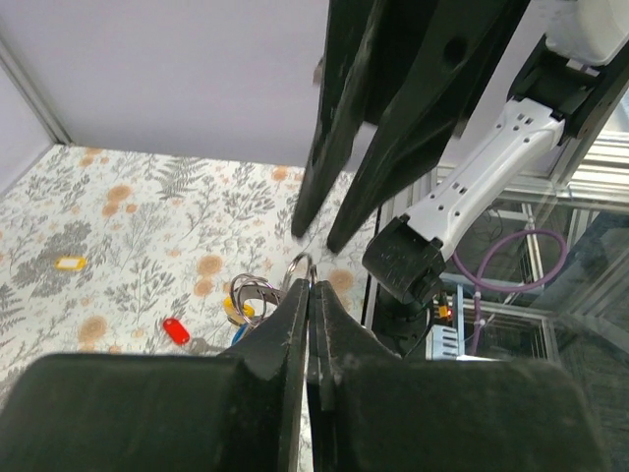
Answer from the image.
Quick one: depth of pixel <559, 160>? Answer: It's 65 centimetres away.
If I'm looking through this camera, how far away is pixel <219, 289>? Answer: About 56 centimetres from the camera.
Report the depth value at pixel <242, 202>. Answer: It's roughly 67 centimetres from the lens.
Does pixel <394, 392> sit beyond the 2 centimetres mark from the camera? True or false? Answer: true
